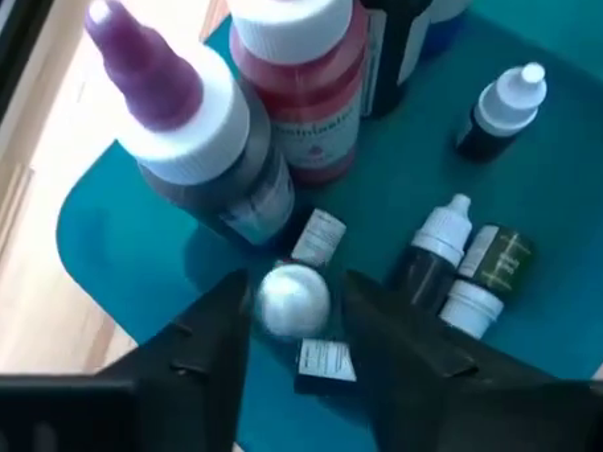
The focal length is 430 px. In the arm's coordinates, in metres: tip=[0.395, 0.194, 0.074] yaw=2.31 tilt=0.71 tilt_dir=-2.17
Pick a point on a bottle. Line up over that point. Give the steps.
Bottle: at (504, 113)
Going straight down, the gripper lands at: (324, 319)
Gap right in the image: about 0.065 m
Gap up in the image: about 0.060 m
Image right, in the arm's axes = (cos(yaw), sin(yaw)) = (cos(2.31), sin(2.31)) = (-0.674, 0.739)
Image up, in the arm's axes = (-sin(yaw), cos(yaw)) = (-0.739, -0.674)
Move = gap right * image right + gap up * image up = 0.065 * (-0.674, 0.739) + 0.060 * (-0.739, -0.674) = (-0.088, 0.008) m
New position = tip + move = (0.395, 0.194) + (-0.088, 0.008) = (0.307, 0.202) m
Distance to move = sqrt((-0.088)^2 + 0.008^2) = 0.088 m
Lined up before the move (within 0.02 m)? 0.088 >= 0.02, so no
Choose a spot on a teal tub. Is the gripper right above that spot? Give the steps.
Teal tub: at (583, 183)
Going straight down, the gripper lands at: (324, 319)
Gap right in the image: about 0.103 m
Gap up in the image: about 0.049 m
Image right, in the arm's axes = (cos(yaw), sin(yaw)) = (cos(2.31), sin(2.31)) = (-0.674, 0.739)
Image up, in the arm's axes = (-sin(yaw), cos(yaw)) = (-0.739, -0.674)
Move = gap right * image right + gap up * image up = 0.103 * (-0.674, 0.739) + 0.049 * (-0.739, -0.674) = (-0.106, 0.043) m
New position = tip + move = (0.395, 0.194) + (-0.106, 0.043) = (0.289, 0.237) m
Distance to move = sqrt((-0.106)^2 + 0.043^2) = 0.114 m
Lined up (within 0.02 m)? 0.114 >= 0.02, so no
